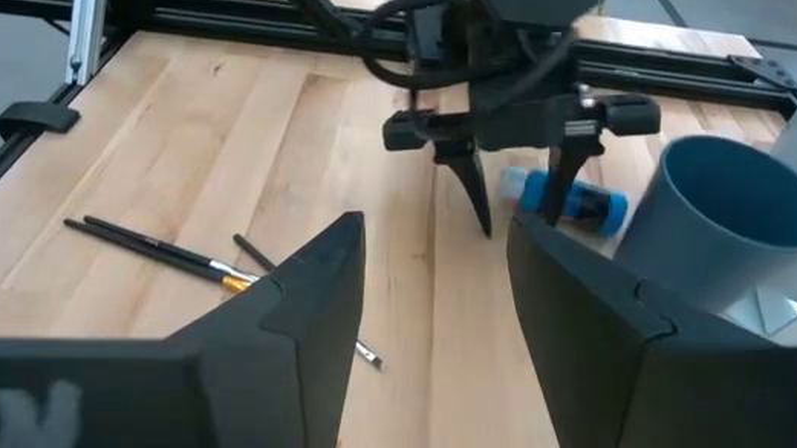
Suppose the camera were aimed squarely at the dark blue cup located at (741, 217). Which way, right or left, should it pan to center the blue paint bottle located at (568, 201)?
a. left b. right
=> a. left
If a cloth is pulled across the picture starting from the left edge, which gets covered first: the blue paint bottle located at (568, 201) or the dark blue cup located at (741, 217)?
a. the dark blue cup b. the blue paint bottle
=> b. the blue paint bottle
